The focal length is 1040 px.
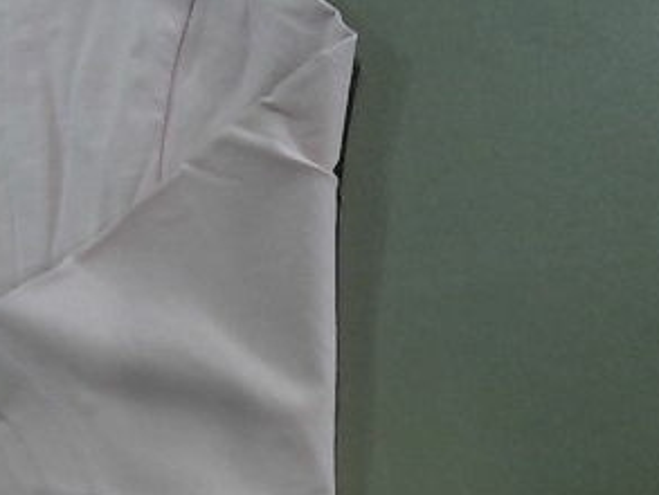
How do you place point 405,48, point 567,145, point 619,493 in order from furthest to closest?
point 405,48, point 567,145, point 619,493

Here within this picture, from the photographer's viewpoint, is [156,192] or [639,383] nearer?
[639,383]

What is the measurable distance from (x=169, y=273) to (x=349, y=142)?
6.7cm

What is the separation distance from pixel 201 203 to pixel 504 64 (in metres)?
0.099

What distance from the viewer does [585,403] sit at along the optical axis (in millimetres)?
274

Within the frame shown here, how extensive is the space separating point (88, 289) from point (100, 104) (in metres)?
0.060

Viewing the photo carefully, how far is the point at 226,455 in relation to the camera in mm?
303

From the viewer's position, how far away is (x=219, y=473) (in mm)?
302

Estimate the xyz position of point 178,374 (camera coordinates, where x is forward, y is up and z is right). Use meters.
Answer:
(0.313, -0.038, -0.045)

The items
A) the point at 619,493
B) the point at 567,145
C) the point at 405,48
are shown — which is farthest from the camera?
the point at 405,48

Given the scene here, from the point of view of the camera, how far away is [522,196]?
293mm

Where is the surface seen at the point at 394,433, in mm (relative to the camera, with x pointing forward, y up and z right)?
(289, -52, 18)

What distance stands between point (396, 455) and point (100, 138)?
0.460 feet

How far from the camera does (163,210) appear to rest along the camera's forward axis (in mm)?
324

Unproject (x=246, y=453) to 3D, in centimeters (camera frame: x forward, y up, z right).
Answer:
(30.1, -6.0, -2.4)

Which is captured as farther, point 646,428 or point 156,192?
point 156,192

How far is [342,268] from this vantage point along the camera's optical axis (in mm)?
306

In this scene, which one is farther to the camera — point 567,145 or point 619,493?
point 567,145

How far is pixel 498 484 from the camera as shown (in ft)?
0.907

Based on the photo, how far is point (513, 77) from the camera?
0.988 ft

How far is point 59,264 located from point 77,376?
3.6 centimetres

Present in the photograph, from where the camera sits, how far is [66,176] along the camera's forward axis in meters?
0.341

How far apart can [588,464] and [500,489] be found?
0.025 meters
